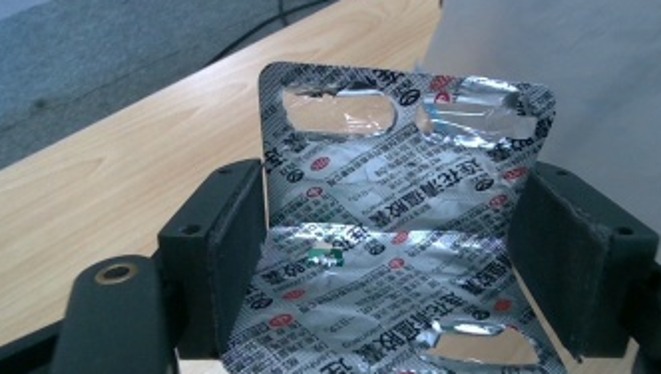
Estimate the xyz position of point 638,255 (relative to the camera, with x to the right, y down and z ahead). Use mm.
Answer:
(54, 12, 72)

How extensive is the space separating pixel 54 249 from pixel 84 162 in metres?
0.079

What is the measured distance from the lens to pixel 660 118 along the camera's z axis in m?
0.144

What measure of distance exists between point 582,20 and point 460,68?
0.079m

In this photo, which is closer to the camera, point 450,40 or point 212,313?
point 212,313

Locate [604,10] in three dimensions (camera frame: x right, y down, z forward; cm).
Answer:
(9.0, -5.8, 13.7)

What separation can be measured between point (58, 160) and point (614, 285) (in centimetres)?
42.1

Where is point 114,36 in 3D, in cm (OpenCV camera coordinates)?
(-63.6, -44.3, 132.7)

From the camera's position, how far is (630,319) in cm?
7.4

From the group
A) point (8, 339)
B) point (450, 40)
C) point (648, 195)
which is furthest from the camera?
point (8, 339)

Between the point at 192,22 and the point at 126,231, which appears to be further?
the point at 192,22

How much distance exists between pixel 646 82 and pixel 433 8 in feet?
1.246

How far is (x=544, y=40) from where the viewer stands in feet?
0.523

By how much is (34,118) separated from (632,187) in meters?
1.360

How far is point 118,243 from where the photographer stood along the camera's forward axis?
1.140ft

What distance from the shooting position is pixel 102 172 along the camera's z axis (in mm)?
378

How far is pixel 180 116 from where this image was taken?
16.04 inches

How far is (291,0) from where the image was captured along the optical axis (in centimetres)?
141.9

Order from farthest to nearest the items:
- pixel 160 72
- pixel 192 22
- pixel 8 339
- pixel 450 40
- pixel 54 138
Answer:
pixel 192 22 > pixel 160 72 > pixel 54 138 > pixel 8 339 > pixel 450 40

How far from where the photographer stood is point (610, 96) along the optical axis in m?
0.152

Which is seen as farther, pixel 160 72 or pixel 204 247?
pixel 160 72

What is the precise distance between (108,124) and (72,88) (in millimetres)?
991

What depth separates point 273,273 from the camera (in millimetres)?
103
